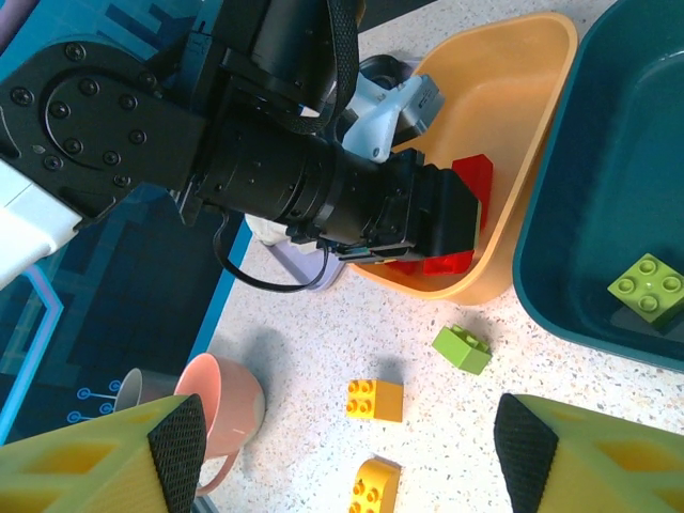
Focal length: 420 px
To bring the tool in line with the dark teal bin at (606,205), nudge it right.
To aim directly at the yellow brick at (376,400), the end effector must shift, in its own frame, down.
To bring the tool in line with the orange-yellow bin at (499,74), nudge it right.
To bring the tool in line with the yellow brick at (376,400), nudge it right.
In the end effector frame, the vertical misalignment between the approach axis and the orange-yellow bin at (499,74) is 5.6 centimetres up.
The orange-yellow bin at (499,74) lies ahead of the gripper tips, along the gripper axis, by 37.0 centimetres.
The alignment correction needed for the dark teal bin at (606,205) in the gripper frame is 18.8 centimetres right and 2.5 centimetres down.
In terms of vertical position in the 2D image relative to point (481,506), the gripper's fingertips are further up.
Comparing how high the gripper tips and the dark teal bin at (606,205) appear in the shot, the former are lower.
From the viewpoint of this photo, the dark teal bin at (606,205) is 30.0 centimetres away.
